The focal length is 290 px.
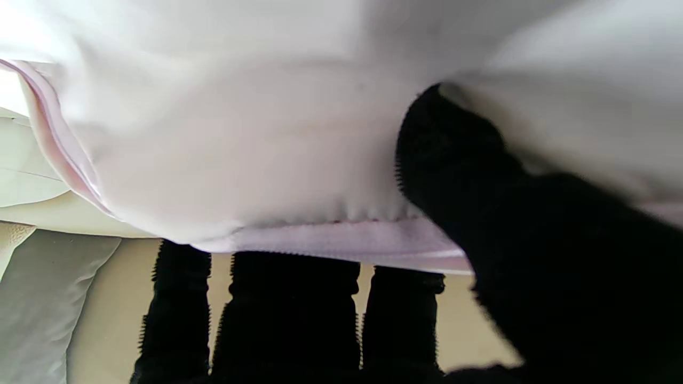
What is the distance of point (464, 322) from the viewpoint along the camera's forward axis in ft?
0.954

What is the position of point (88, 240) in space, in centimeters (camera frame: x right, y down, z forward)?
(-33.3, 6.9, 40.0)

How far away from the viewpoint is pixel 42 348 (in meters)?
0.348

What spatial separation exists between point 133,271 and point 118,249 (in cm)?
4.5

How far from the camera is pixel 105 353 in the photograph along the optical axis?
0.331 m

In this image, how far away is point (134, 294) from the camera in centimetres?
34.9

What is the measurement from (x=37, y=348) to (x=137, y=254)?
15.8cm

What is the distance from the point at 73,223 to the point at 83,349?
0.559 feet

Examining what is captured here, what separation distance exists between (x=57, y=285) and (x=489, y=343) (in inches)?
20.40

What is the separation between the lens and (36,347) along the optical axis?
34.9 cm

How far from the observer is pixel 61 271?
380mm

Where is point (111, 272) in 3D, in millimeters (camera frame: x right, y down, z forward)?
(-277, 104, 368)

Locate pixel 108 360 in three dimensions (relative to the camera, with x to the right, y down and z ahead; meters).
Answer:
(-0.252, 0.193, 0.328)

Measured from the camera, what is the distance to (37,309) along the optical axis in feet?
1.197

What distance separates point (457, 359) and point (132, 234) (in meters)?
0.418

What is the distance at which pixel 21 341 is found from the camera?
354 mm

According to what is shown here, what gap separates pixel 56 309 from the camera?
36.1 cm
